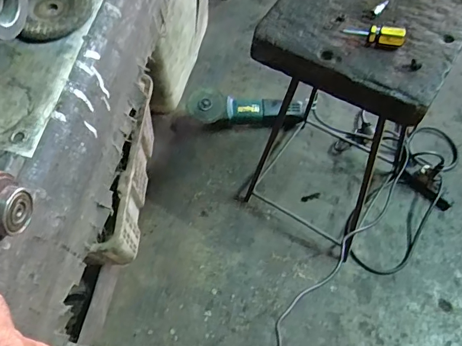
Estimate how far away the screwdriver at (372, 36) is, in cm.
52.8
